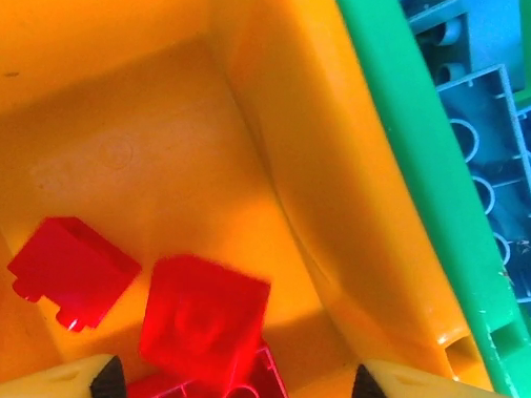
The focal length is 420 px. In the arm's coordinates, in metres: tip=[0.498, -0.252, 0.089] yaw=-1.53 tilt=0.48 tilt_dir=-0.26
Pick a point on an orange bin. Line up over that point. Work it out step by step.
Orange bin: at (116, 129)
Spot straight below the gripper: (228, 355)
Gap right in the image ~ -0.036 m
Gap up in the image ~ 0.071 m
Image right, in the arm's axes = (cos(yaw), sin(yaw)) = (cos(-1.53), sin(-1.53)) = (0.041, -0.999)
Image up, in the arm's axes = (-sin(yaw), cos(yaw)) = (0.999, 0.041)
Move = gap right * image right + gap up * image up = -0.036 * (0.041, -0.999) + 0.071 * (0.999, 0.041) = (0.069, 0.039) m
Goal = tip + move = (0.498, -0.252) + (0.069, 0.039) = (0.567, -0.213) m
Distance to move = sqrt(0.069**2 + 0.039**2) = 0.079 m
Lined up before the move (within 0.02 m)? 0.079 >= 0.02, so no
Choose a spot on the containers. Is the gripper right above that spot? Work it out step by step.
Containers: at (276, 129)
Spot straight below the gripper: (228, 355)
Gap right in the image ~ 0.016 m
Gap up in the image ~ 0.064 m
Image right, in the arm's axes = (cos(yaw), sin(yaw)) = (cos(-1.53), sin(-1.53)) = (0.041, -0.999)
Image up, in the arm's axes = (-sin(yaw), cos(yaw)) = (0.999, 0.041)
Move = gap right * image right + gap up * image up = 0.016 * (0.041, -0.999) + 0.064 * (0.999, 0.041) = (0.065, -0.013) m
Goal = tip + move = (0.498, -0.252) + (0.065, -0.013) = (0.563, -0.265) m
Distance to move = sqrt(0.065**2 + (-0.013)**2) = 0.066 m
Lined up (within 0.02 m)? 0.066 >= 0.02, so no
